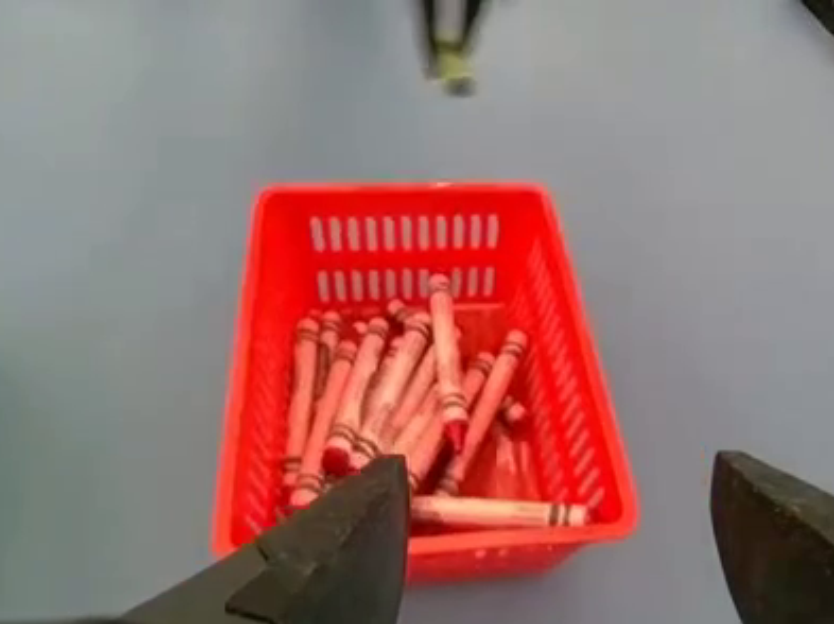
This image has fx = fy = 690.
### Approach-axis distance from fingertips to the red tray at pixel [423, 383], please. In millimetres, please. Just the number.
140

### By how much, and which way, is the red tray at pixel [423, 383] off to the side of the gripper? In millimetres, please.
left: 37

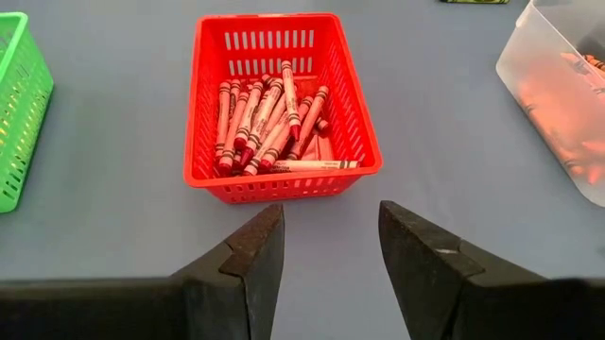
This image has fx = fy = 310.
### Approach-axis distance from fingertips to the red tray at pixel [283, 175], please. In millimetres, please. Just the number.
67

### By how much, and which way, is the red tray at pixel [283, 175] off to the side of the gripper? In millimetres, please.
left: 21

